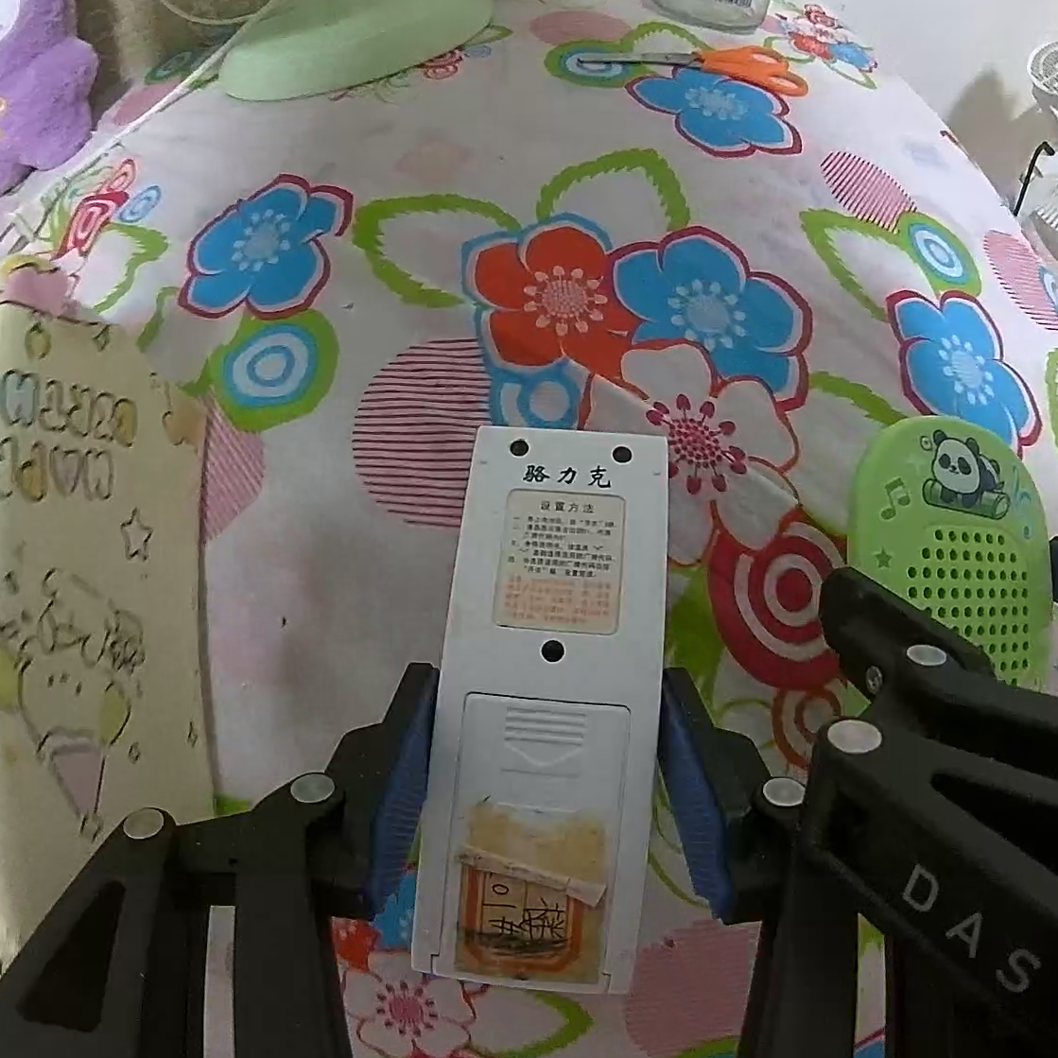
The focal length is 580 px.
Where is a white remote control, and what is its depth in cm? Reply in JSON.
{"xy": [551, 681], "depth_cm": 10.9}
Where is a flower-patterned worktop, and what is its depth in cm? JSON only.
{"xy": [441, 151], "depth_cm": 21.0}
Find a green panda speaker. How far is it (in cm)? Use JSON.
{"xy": [958, 530], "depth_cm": 12.0}
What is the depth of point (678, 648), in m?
0.157
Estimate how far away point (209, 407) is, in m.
0.177
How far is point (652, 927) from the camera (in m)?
0.135
